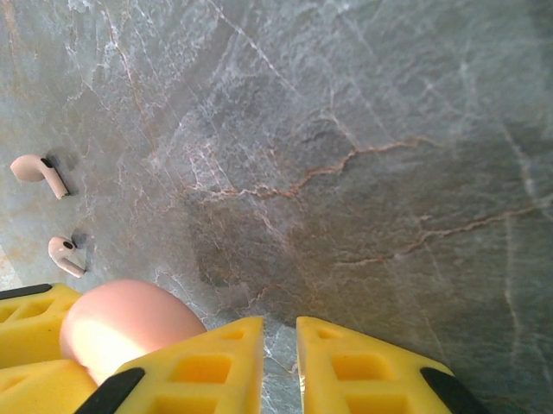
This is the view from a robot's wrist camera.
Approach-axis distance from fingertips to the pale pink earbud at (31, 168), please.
In the pointing direction, the distance still to close between the jaws and the pale pink earbud at (31, 168) is 4 inches.
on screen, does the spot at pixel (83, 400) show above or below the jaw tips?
In the image, the spot at pixel (83, 400) is below the jaw tips.
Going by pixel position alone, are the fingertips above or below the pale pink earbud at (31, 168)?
The fingertips appear below the pale pink earbud at (31, 168) in the camera image.
